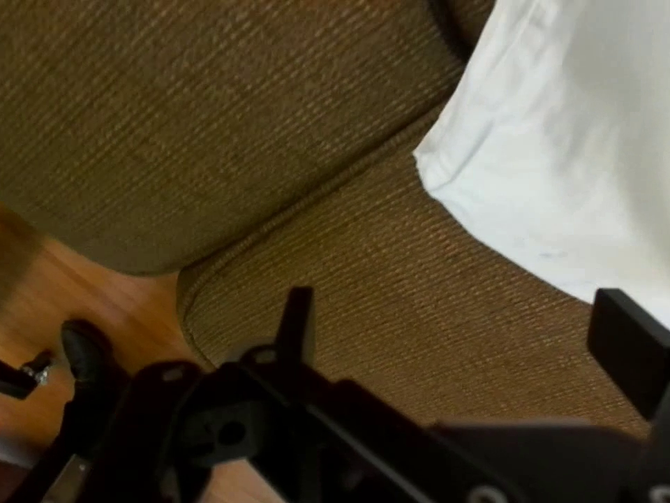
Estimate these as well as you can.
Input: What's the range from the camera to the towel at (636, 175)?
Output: The depth is 0.191m.
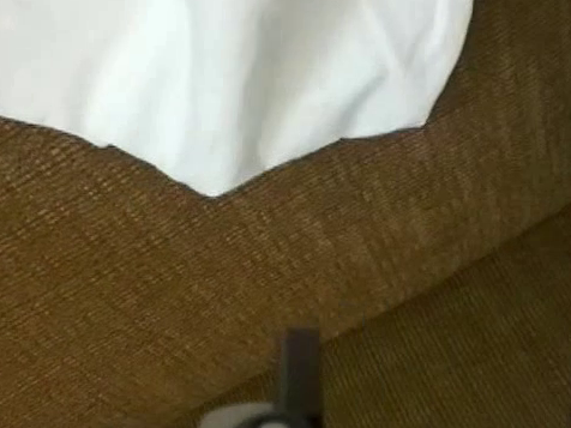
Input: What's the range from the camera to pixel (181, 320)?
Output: The depth is 0.465m.
